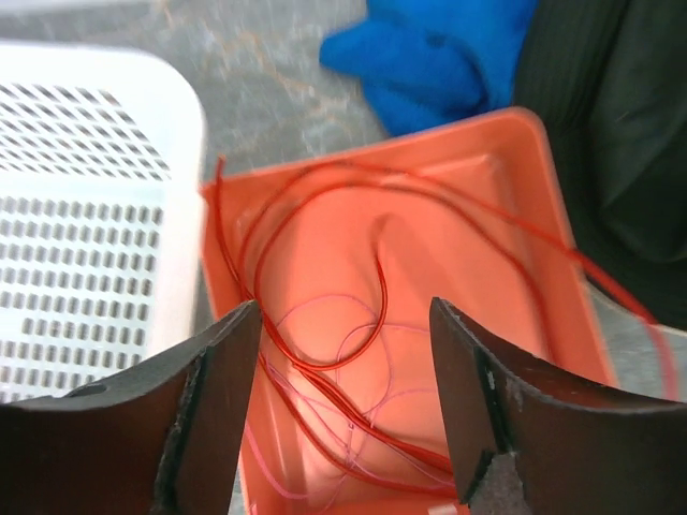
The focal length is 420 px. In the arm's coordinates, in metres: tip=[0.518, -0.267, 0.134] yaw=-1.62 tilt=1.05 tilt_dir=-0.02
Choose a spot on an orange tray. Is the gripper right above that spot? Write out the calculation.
Orange tray: at (320, 283)
Spot straight below the gripper: (356, 320)
Error right in the image ≈ -0.022 m
Error up in the image ≈ 0.024 m
Image right, in the arm's axes = (cos(yaw), sin(yaw)) = (cos(-1.62), sin(-1.62)) = (-0.049, -0.999)
Image up, in the arm's axes = (-sin(yaw), cos(yaw)) = (0.999, -0.049)
Move = error right × image right + error up × image up = -0.022 × (-0.049, -0.999) + 0.024 × (0.999, -0.049) = (0.025, 0.021) m
Target = tip + move = (0.518, -0.267) + (0.025, 0.021) = (0.543, -0.246) m
Length of the move = √(0.025² + 0.021²) = 0.033 m
Lined up (within 0.02 m)? 0.033 ≥ 0.02, so no
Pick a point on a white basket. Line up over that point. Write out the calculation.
White basket: at (103, 126)
Spot straight below the gripper: (356, 320)
Error right in the image ≈ -0.129 m
Error up in the image ≈ 0.100 m
Image right, in the arm's axes = (cos(yaw), sin(yaw)) = (cos(-1.62), sin(-1.62)) = (-0.049, -0.999)
Image up, in the arm's axes = (-sin(yaw), cos(yaw)) = (0.999, -0.049)
Move = error right × image right + error up × image up = -0.129 × (-0.049, -0.999) + 0.100 × (0.999, -0.049) = (0.106, 0.124) m
Target = tip + move = (0.518, -0.267) + (0.106, 0.124) = (0.624, -0.143) m
Length of the move = √(0.106² + 0.124²) = 0.163 m
Already lined up (within 0.02 m)? 0.163 ≥ 0.02, so no
